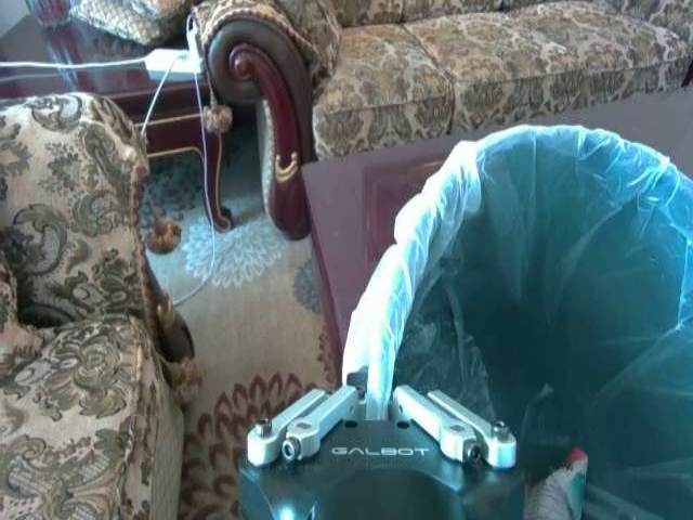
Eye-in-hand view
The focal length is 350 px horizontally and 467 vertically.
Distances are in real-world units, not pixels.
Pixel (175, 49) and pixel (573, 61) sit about 1.47 metres from each other.
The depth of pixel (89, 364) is 0.60 metres.
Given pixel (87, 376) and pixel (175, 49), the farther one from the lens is pixel (175, 49).
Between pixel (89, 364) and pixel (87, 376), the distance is 0.02 metres.
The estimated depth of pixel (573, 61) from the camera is 1.33 metres.
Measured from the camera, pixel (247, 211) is 1.49 metres away.
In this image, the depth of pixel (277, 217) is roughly 1.33 metres.
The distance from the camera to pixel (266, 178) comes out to 1.29 metres.
